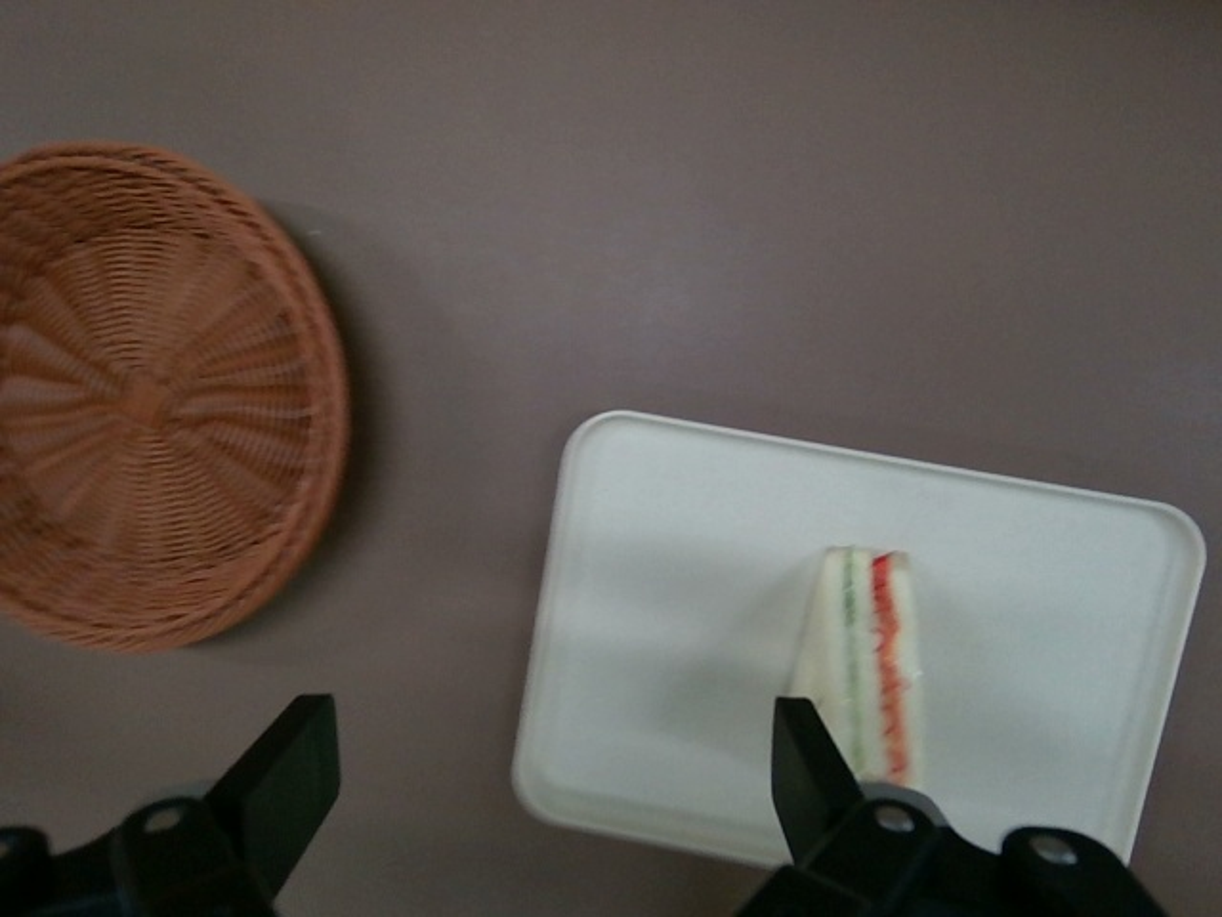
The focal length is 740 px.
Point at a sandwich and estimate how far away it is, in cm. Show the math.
Location: (869, 660)
Endpoints: (793, 666), (919, 666)
Span in pixels = 919 - 793 = 126 px
Real span ~ 7.3 cm
Distance = focal length * real span / span in pixels = 740 * 7.3 / 126 = 42.9 cm
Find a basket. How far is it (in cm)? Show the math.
Location: (142, 392)
Endpoints: (175, 155), (175, 646)
Span in pixels = 646 - 155 = 491 px
Real span ~ 27.7 cm
Distance = focal length * real span / span in pixels = 740 * 27.7 / 491 = 41.7 cm
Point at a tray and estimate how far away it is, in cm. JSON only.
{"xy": [667, 631], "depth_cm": 46.2}
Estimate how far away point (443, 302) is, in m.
0.456
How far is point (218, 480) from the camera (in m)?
0.462
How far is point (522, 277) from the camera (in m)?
0.452
